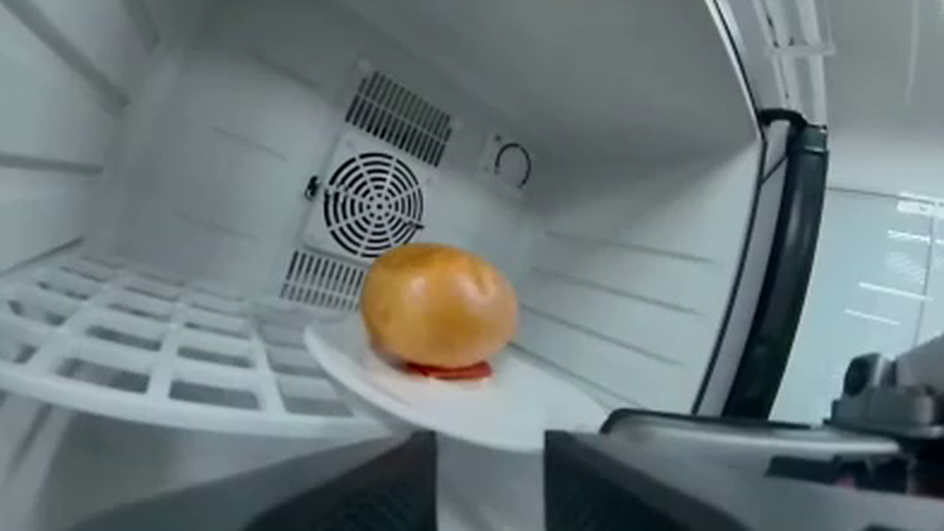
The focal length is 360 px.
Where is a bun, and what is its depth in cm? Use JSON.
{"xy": [435, 306], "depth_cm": 13.6}
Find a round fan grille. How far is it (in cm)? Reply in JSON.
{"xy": [371, 207], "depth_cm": 26.6}
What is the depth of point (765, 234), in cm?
24.3
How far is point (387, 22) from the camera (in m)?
0.24
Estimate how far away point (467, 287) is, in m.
0.14
